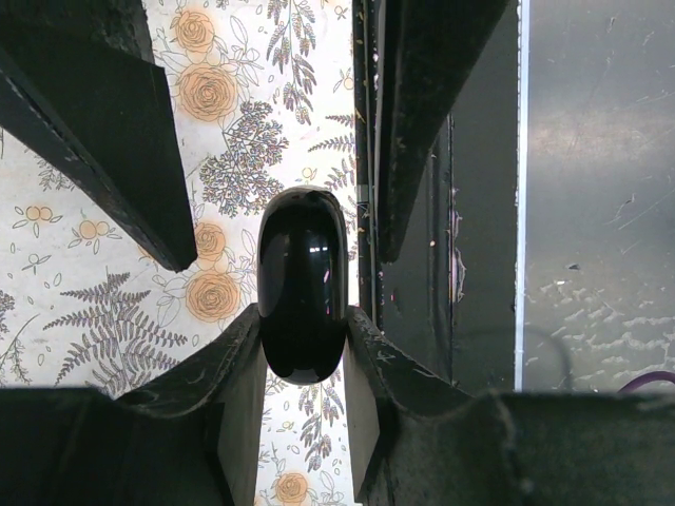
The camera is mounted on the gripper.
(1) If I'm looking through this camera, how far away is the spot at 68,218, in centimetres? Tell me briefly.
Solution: Estimated at 30.4 centimeters.
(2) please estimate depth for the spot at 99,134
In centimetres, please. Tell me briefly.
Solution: About 8.6 centimeters from the camera.
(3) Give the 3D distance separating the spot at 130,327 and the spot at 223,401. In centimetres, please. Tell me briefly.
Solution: Estimated: 28.6 centimeters.
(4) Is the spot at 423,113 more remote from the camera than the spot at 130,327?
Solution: Nope
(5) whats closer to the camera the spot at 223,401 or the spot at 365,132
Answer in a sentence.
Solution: That would be the spot at 223,401.
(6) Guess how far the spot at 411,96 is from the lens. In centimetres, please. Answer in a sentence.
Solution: I'd estimate 7.4 centimeters.
